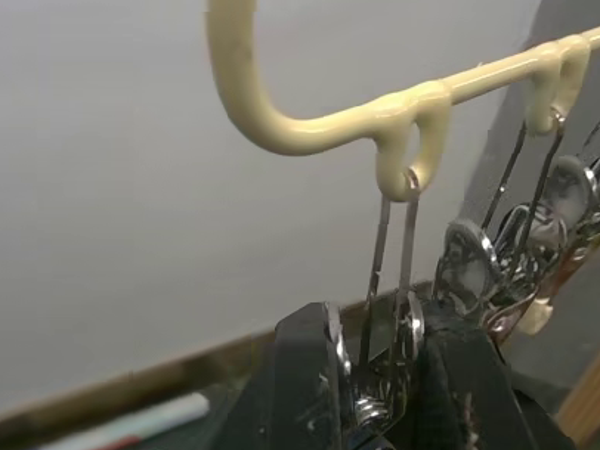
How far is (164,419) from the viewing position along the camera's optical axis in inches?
41.14

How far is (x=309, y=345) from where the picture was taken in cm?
7.8

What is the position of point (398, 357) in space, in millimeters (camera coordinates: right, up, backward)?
(14, -19, -84)

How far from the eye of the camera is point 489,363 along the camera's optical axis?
2.93 inches

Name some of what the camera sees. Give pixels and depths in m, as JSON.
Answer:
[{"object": "outermost metal clip", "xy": [386, 403], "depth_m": 0.086}]

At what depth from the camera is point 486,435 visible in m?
0.063

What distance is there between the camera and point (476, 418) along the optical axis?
65 millimetres

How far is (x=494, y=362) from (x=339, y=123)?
4.1cm

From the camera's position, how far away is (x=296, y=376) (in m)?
0.072

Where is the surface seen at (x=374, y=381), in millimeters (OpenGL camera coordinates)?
(11, -24, -86)

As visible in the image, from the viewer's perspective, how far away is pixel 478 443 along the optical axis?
0.062 meters

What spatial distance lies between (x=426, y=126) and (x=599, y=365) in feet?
1.989

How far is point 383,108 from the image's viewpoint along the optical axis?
9.1 cm
